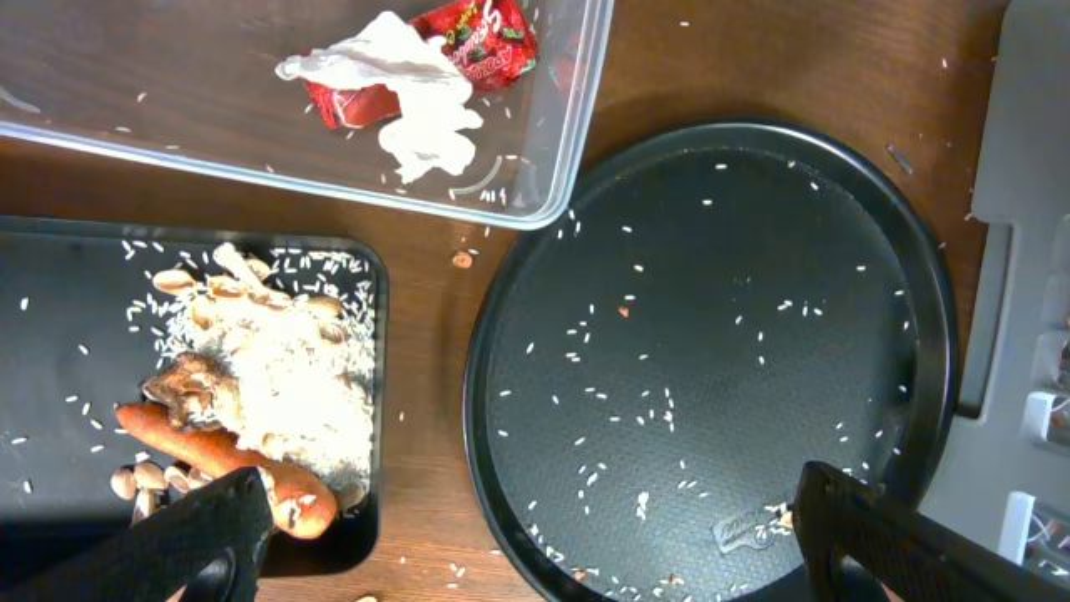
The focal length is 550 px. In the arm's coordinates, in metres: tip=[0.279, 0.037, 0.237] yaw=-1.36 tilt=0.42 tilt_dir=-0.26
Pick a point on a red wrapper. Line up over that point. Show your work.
Red wrapper: pixel (485, 32)
Where the gripper would land: (456, 323)
Offset right in the image ≈ 0.015 m
Offset up in the image ≈ 0.167 m
Image right, in the arm's axes = (cos(yaw), sin(yaw)) = (cos(-1.36), sin(-1.36)) = (0.209, -0.978)
Image up, in the arm's axes = (-sin(yaw), cos(yaw)) = (0.978, 0.209)
Move = offset right × image right + offset up × image up = 0.015 × (0.209, -0.978) + 0.167 × (0.978, 0.209) = (0.166, 0.020) m
Goal = tip + move = (0.279, 0.037) + (0.166, 0.020) = (0.445, 0.057) m
Length of the move = √(0.166² + 0.020²) = 0.167 m
Lined up before moving (within 0.02 m)? 0.167 ≥ 0.02, so no
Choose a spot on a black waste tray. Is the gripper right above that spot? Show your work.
Black waste tray: pixel (101, 333)
Where the gripper would land: (456, 323)
Offset right in the image ≈ -0.196 m
Offset up in the image ≈ -0.003 m
Image right, in the arm's axes = (cos(yaw), sin(yaw)) = (cos(-1.36), sin(-1.36)) = (0.209, -0.978)
Image up, in the arm's axes = (-sin(yaw), cos(yaw)) = (0.978, 0.209)
Move = offset right × image right + offset up × image up = -0.196 × (0.209, -0.978) + (-0.003) × (0.978, 0.209) = (-0.044, 0.191) m
Goal = tip + move = (0.279, 0.037) + (-0.044, 0.191) = (0.235, 0.228) m
Length of the move = √((-0.044)² + 0.191²) = 0.196 m
Lined up (within 0.02 m)? 0.196 ≥ 0.02, so no
